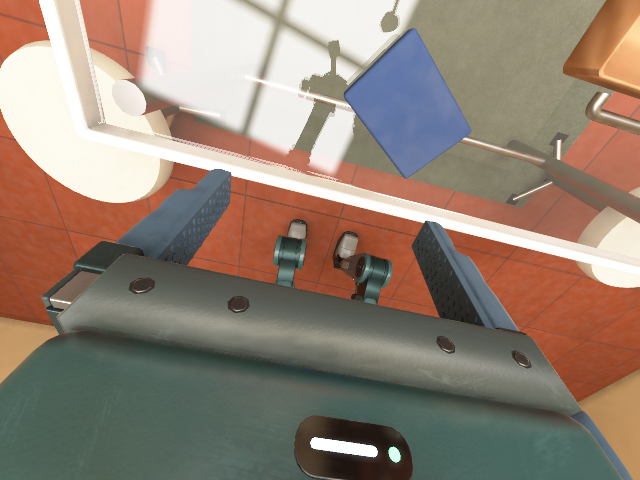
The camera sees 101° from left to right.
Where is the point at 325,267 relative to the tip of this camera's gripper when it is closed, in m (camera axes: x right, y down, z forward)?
(0.026, 0.168, 1.294)

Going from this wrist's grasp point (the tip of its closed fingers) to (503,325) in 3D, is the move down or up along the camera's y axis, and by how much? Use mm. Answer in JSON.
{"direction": "down", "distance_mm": 47}

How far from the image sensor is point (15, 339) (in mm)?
1756

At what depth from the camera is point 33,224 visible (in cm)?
136.2

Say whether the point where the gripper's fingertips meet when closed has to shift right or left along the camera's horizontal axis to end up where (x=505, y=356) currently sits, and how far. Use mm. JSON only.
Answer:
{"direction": "right", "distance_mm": 42}

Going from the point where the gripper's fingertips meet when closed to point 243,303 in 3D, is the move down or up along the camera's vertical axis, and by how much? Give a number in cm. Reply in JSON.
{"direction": "down", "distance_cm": 3.1}

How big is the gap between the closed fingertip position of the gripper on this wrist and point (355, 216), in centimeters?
111.6

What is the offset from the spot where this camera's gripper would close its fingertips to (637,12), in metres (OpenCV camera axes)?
(0.262, -0.175, 0.069)

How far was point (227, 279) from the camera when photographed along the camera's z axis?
0.209ft

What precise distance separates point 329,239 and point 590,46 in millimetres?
1117

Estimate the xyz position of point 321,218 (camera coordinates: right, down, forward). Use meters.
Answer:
(0.007, -0.104, 1.266)

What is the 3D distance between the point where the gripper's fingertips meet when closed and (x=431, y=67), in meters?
0.228

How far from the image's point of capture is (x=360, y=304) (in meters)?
0.068

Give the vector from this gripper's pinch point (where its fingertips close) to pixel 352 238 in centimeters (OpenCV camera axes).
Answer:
(15.3, 0.9, 112.2)

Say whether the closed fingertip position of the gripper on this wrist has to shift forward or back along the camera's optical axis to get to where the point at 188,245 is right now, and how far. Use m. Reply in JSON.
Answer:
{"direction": "back", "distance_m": 0.048}

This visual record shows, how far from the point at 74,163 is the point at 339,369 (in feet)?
2.886

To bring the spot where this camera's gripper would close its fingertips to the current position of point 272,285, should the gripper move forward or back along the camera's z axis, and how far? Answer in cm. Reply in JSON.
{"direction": "back", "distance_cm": 8.6}

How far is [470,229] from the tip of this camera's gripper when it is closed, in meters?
0.344

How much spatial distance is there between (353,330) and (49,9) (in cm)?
44.8

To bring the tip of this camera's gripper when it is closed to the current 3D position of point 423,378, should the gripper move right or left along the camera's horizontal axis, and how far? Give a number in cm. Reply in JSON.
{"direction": "right", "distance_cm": 1.7}
